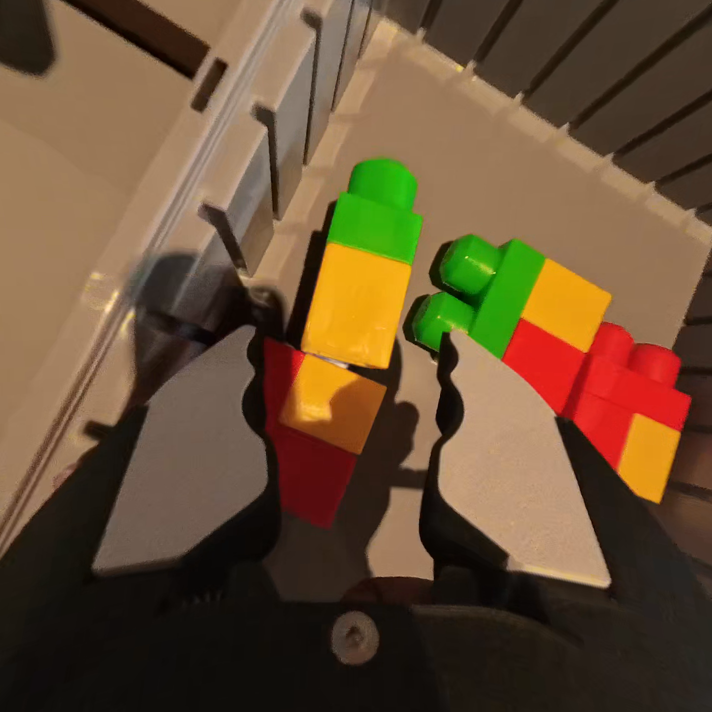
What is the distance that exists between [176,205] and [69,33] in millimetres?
162

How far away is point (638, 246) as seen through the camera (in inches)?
9.42

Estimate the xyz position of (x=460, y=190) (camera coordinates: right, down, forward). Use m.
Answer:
(0.057, -0.089, 0.219)

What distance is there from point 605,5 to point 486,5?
0.158ft

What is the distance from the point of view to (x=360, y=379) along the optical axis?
0.17m

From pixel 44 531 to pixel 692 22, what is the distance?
0.26m

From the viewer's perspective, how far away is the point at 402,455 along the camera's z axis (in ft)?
0.69

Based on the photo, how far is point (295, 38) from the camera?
113mm

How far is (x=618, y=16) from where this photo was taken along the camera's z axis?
163 millimetres

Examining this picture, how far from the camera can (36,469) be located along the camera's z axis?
9.4 centimetres

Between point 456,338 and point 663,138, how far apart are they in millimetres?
183

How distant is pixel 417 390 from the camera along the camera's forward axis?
21.2cm

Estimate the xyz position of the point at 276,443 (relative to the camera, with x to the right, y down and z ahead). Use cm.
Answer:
(-3.3, 3.6, 16.5)

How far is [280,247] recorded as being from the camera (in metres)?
0.20

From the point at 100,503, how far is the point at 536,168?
251 mm

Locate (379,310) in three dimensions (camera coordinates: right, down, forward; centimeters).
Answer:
(0.8, -1.5, 14.1)

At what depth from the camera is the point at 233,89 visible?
4.05 inches
